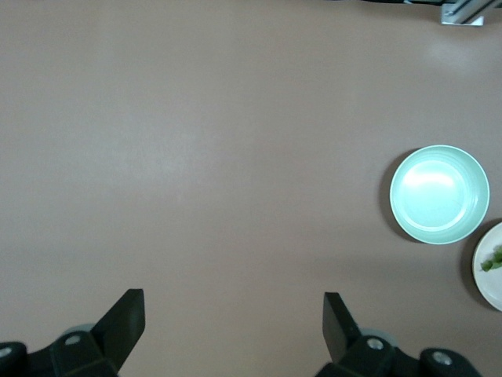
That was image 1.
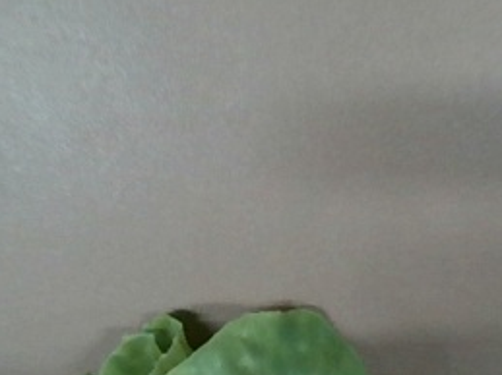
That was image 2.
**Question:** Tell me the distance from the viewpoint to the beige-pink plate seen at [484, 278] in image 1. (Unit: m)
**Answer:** Around 0.621 m

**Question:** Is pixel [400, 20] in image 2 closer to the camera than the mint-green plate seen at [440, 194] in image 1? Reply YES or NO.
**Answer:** YES

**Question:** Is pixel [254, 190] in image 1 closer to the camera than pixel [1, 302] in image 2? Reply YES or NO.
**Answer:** NO

